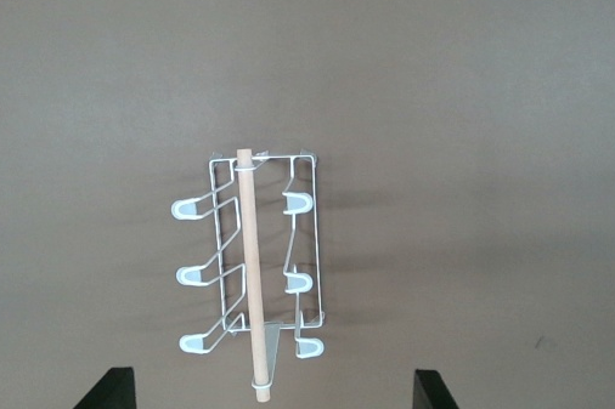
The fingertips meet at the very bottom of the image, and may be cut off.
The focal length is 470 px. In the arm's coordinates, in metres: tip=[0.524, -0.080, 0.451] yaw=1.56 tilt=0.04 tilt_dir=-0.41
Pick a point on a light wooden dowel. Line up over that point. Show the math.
Light wooden dowel: pixel (244, 154)
Going straight down, the gripper lands at: (302, 223)
Gap right in the picture: about -0.046 m
Gap up in the picture: about 0.089 m
Picture right, in the arm's axes = (cos(yaw), sin(yaw)) = (cos(1.56), sin(1.56)) = (0.011, 1.000)
Picture up, in the arm's axes = (-sin(yaw), cos(yaw)) = (-1.000, 0.011)
Move = gap right * picture right + gap up * picture up = -0.046 * (0.011, 1.000) + 0.089 * (-1.000, 0.011) = (-0.090, -0.045) m
Target = tip + move = (0.524, -0.080) + (-0.090, -0.045) = (0.434, -0.125) m
Length of the move = sqrt((-0.090)^2 + (-0.045)^2) = 0.101 m
Lined up before the move (within 0.02 m)? 0.101 >= 0.02, so no
